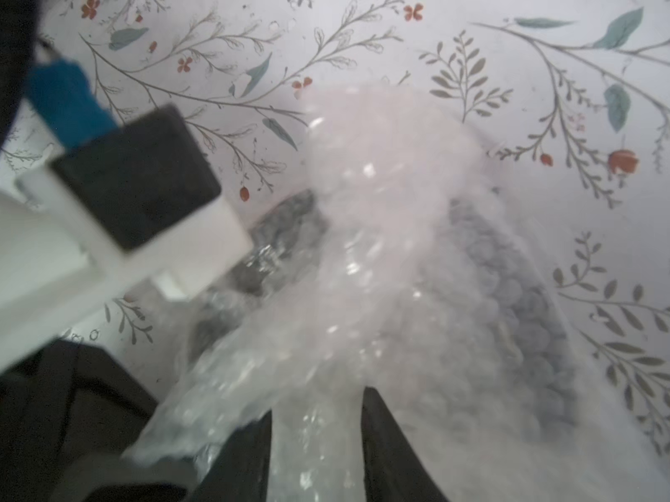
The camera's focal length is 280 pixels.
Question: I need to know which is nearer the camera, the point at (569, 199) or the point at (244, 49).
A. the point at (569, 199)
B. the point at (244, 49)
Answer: A

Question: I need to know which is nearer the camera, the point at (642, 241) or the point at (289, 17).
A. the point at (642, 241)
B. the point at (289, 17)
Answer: A

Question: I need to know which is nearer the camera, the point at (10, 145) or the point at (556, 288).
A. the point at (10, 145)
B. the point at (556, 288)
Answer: B

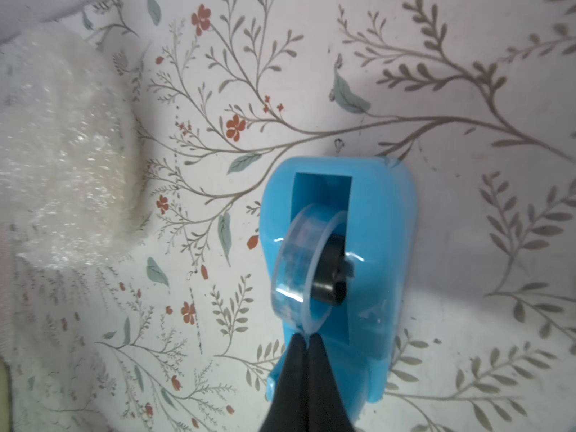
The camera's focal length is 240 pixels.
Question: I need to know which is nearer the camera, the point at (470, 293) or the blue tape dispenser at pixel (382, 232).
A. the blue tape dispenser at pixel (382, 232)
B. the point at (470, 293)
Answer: A

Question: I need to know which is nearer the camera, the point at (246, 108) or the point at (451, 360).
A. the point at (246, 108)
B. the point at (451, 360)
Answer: B

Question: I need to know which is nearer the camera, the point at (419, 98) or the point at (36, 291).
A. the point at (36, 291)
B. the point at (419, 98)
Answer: B

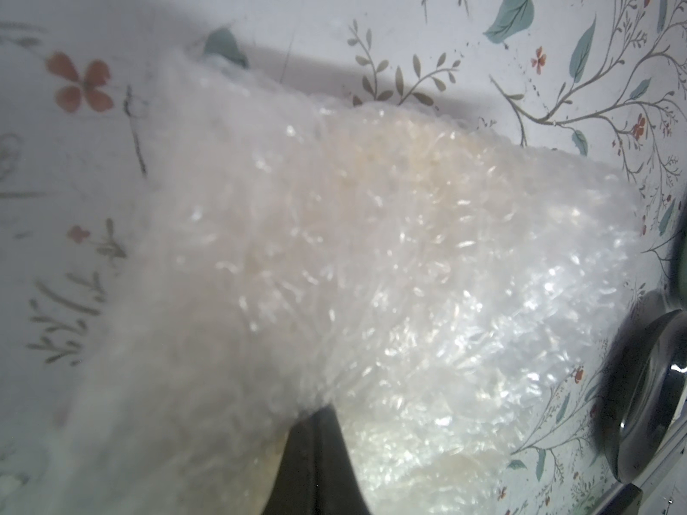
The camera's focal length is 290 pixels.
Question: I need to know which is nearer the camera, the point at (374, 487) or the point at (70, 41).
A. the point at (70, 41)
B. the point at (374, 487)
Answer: A

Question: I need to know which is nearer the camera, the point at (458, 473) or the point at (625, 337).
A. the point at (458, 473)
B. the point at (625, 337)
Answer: A

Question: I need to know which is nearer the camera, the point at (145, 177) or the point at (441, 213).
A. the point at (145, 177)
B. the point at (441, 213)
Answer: A

